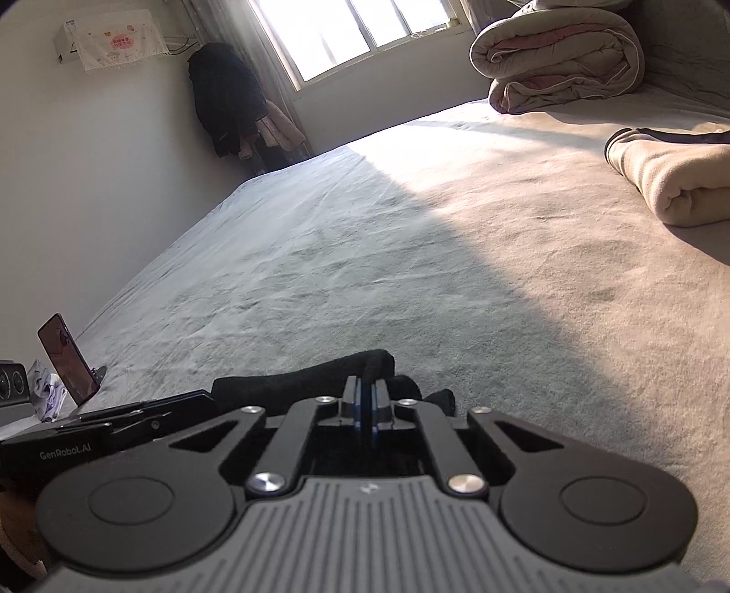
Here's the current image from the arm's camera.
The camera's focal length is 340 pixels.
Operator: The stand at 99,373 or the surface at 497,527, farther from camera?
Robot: stand at 99,373
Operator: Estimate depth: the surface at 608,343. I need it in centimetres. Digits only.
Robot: 16.1
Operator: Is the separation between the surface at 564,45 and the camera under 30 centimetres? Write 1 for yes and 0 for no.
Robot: 0
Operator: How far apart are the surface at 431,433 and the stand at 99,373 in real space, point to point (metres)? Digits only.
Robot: 0.697
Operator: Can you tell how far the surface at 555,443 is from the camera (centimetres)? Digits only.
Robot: 6.7
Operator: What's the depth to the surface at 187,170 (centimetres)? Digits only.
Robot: 210.3
